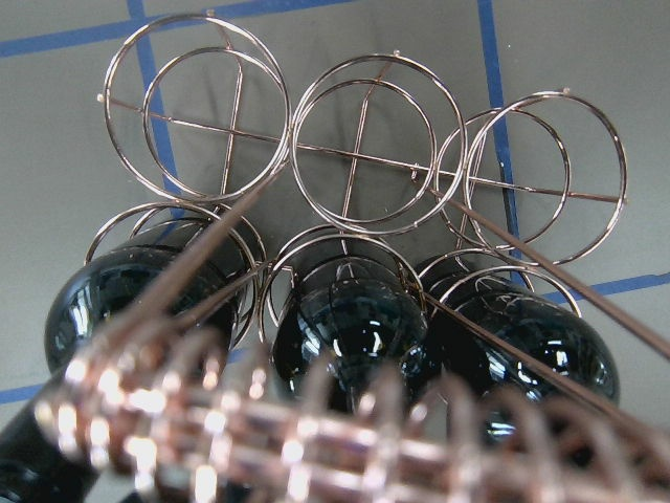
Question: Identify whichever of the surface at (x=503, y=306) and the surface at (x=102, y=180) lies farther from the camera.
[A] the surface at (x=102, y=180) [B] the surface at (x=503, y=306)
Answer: A

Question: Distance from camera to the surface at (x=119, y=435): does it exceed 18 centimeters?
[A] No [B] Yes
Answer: A

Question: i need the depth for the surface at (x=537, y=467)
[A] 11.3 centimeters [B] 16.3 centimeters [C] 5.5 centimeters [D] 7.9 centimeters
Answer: A

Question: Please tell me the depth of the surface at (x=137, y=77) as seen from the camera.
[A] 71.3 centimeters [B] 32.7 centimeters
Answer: B

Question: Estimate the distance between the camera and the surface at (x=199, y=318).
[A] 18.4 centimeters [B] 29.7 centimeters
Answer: A

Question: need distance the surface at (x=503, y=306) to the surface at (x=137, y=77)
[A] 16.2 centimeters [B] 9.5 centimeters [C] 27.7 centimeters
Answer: C

